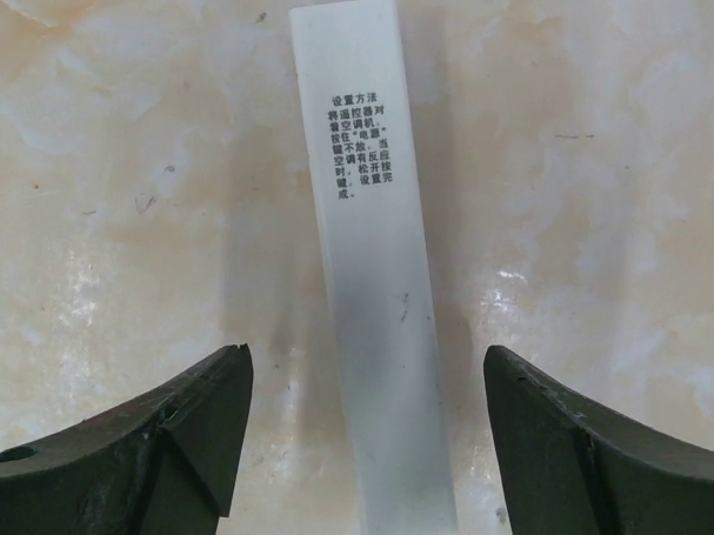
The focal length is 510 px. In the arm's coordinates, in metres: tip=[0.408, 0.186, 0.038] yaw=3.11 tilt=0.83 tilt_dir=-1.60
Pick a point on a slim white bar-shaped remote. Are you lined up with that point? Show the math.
Slim white bar-shaped remote: pixel (345, 34)
Going straight down, the gripper lands at: (364, 355)
Offset right in the image ≈ -0.006 m
Offset up in the image ≈ 0.087 m
Image right, in the arm's axes = (cos(yaw), sin(yaw)) = (cos(3.11), sin(3.11)) = (-1.000, 0.032)
Image up, in the arm's axes = (-sin(yaw), cos(yaw)) = (-0.032, -1.000)
Move = offset right · image right + offset up · image up = -0.006 · (-1.000, 0.032) + 0.087 · (-0.032, -1.000) = (0.003, -0.087) m
New position = tip + move = (0.408, 0.186) + (0.003, -0.087) = (0.411, 0.099) m
Length of the move = √(0.003² + (-0.087)²) = 0.087 m
Lined up (within 0.02 m)? 0.087 ≥ 0.02, so no
